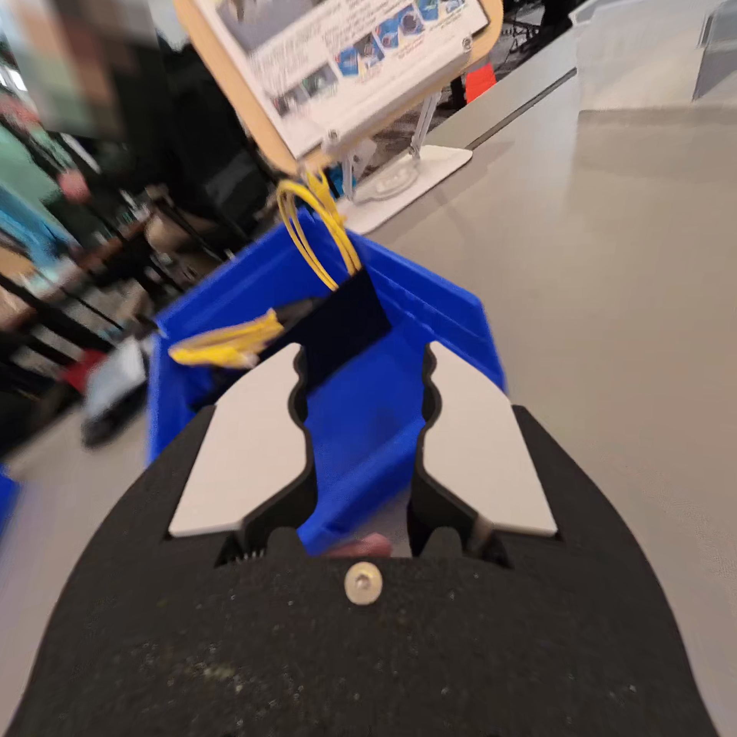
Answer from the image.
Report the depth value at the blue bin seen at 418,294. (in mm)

214 mm

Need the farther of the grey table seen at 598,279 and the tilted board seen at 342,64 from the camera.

the tilted board

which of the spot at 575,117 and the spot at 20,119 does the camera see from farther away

the spot at 20,119

